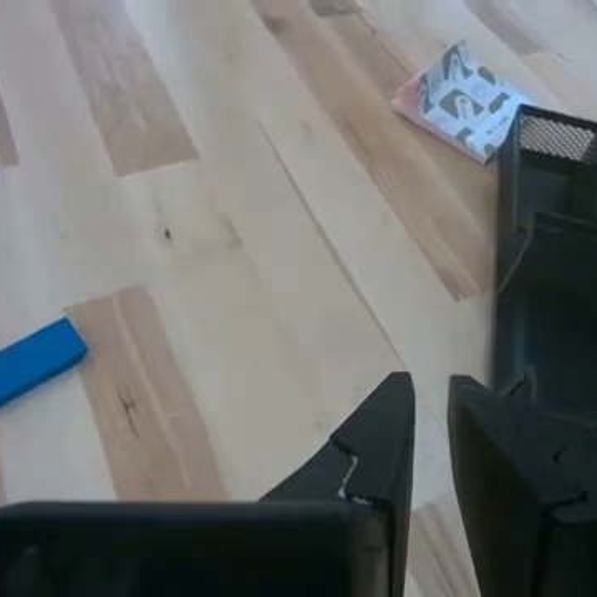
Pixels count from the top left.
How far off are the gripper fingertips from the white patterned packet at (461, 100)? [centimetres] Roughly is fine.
30 cm
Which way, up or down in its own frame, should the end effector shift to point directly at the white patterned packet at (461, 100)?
up
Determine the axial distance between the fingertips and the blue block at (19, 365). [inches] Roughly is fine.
4 in
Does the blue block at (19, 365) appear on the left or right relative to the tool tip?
left
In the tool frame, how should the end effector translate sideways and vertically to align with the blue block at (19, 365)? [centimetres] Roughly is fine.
left by 16 cm, then down by 5 cm
